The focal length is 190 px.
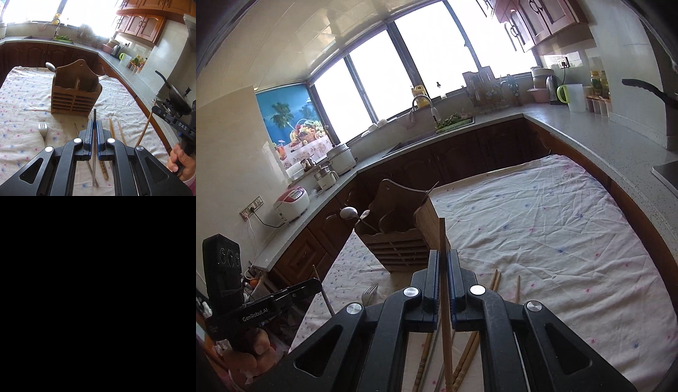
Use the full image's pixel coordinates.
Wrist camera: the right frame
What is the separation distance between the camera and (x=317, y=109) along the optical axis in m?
1.823

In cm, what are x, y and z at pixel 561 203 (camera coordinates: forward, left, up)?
(34.9, -26.8, 0.7)

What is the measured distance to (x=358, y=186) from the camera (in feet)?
4.925

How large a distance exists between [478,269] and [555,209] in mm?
211

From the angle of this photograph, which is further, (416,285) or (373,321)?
(416,285)

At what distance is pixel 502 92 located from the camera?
50.16 inches

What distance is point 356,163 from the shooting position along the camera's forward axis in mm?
1999

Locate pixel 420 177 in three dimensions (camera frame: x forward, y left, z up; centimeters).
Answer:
(144.9, 16.3, 23.2)

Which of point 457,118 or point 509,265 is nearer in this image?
point 509,265

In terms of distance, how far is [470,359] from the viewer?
7.23 inches

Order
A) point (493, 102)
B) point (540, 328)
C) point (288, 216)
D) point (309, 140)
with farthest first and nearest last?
point (309, 140), point (493, 102), point (288, 216), point (540, 328)

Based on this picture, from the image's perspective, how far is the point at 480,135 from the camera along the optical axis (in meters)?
1.190

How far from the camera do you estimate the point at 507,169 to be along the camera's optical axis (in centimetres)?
55.0

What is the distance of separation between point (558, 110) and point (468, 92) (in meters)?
0.797

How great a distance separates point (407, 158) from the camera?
1.371 metres

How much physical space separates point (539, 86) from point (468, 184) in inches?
49.73

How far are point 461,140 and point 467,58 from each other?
1049mm
